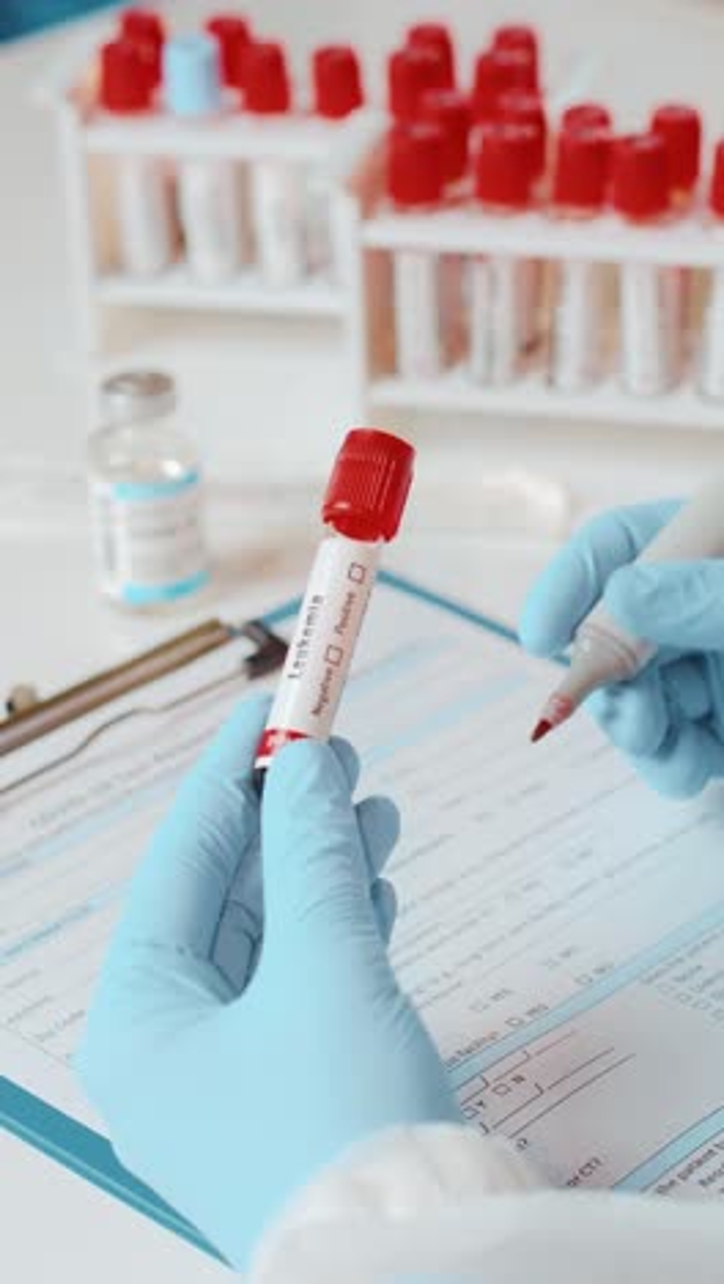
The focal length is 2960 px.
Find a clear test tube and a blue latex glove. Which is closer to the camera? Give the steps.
Clear test tube: pixel (580, 272), depth ≈ 79.9 cm
Blue latex glove: pixel (256, 991), depth ≈ 57.3 cm
Depths: 57.3 < 79.9
Closer to the camera: blue latex glove
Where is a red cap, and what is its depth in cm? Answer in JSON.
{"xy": [368, 486], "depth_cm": 61.6}
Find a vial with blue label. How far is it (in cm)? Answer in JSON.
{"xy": [146, 497], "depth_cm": 76.7}
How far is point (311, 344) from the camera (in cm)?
92.4
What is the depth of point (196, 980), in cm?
58.5
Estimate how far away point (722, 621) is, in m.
0.655
